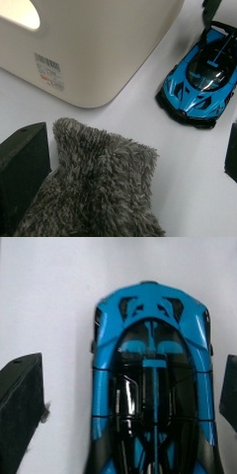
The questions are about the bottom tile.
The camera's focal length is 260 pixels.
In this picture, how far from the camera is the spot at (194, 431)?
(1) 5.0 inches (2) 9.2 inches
(1)

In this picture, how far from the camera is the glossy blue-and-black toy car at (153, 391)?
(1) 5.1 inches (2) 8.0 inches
(1)

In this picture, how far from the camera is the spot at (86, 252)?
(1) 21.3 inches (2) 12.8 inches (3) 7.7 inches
(3)

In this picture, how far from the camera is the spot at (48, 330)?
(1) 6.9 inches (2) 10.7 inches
(1)

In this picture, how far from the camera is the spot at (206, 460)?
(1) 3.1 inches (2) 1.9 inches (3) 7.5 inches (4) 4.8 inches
(4)

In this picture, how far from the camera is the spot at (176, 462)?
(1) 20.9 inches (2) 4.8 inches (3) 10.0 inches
(2)

